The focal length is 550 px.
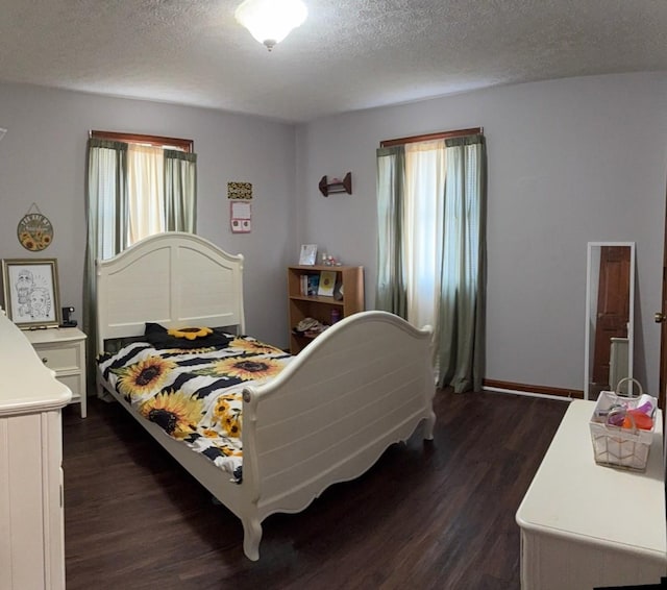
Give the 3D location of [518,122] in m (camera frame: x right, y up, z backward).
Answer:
(1.46, 1.36, -4.36)

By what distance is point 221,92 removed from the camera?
175 inches

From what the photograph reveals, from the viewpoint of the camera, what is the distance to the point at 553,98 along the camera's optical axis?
4.19 m

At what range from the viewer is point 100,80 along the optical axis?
4047mm

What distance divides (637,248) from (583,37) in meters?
1.58

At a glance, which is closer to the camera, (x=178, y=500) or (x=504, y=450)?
(x=178, y=500)

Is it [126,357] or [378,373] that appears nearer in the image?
[378,373]

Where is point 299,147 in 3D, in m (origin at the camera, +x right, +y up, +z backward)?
(-0.36, 1.56, -5.85)

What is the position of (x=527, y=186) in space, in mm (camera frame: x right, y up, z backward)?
(1534, 860, -4371)

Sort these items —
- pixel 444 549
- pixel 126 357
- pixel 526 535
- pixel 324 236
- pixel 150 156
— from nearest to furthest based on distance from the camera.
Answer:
pixel 526 535
pixel 444 549
pixel 126 357
pixel 150 156
pixel 324 236

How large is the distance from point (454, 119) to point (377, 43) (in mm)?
1540

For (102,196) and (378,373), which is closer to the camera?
(378,373)

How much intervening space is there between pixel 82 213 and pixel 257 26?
2.50 metres

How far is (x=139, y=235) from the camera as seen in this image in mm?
4719

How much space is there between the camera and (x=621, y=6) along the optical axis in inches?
108

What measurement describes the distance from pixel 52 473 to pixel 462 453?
8.40ft

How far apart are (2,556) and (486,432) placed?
3.04 m

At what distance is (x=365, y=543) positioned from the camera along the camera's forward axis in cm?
238

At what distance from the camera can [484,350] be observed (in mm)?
4633

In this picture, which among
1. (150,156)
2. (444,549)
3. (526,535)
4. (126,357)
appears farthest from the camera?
(150,156)

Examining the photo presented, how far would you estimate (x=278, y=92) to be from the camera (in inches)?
176

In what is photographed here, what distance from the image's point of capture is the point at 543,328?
4.38 metres

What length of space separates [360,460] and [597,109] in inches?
121
